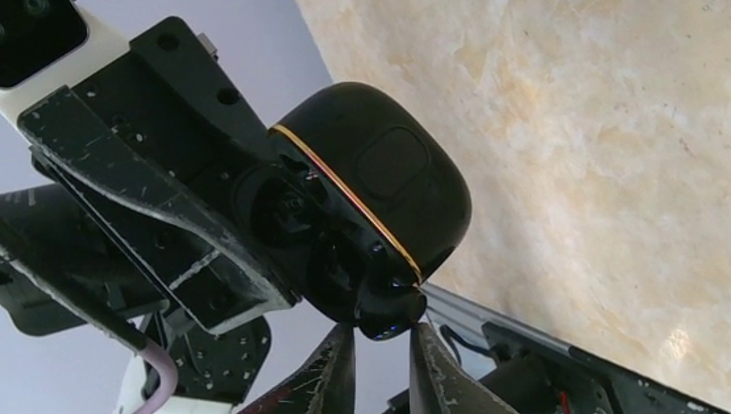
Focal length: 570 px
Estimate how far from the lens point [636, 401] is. Around 400 mm
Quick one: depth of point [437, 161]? Around 142 mm
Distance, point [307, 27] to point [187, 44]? Around 498 mm
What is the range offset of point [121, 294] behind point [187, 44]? Around 78 mm
